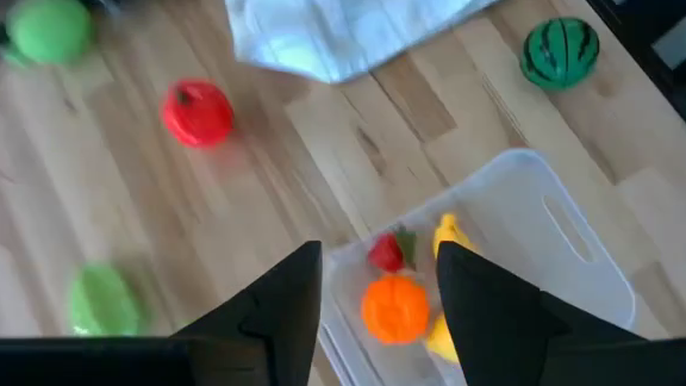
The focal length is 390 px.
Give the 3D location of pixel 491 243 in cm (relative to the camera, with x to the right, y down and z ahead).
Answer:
(12.9, 4.4, 33.2)

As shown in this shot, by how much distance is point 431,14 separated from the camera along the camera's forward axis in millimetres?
359

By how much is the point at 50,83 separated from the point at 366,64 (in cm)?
31.0

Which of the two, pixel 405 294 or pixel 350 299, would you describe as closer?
pixel 405 294

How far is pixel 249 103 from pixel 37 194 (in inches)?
8.41

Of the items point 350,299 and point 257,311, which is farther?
point 350,299

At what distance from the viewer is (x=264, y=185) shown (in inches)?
13.87

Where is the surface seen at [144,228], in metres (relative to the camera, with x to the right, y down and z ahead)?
(-0.179, 0.032, 0.350)

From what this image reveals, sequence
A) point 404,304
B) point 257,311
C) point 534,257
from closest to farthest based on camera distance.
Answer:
point 257,311 → point 404,304 → point 534,257

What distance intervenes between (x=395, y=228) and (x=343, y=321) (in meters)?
0.092

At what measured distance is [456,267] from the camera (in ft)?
0.296

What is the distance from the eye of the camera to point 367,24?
0.358 meters

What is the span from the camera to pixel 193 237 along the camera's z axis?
1.136 ft

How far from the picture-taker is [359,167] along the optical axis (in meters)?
0.352

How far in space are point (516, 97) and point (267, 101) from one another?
0.770 feet

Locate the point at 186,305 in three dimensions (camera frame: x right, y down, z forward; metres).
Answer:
(-0.135, 0.098, 0.335)

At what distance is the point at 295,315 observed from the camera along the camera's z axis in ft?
0.238

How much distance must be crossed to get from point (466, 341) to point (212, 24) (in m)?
0.393

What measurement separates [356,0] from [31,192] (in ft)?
1.148

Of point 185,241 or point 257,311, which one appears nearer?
point 257,311

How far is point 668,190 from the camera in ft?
1.094

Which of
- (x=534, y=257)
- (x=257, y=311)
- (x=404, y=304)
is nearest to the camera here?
(x=257, y=311)

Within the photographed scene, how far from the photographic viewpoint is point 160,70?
379mm
